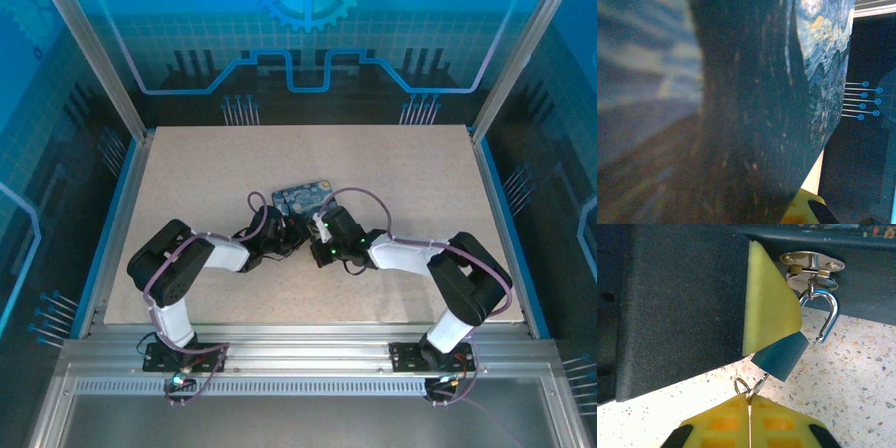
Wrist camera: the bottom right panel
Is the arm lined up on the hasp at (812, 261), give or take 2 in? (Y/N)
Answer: N
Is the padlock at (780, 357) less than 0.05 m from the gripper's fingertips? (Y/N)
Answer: Y
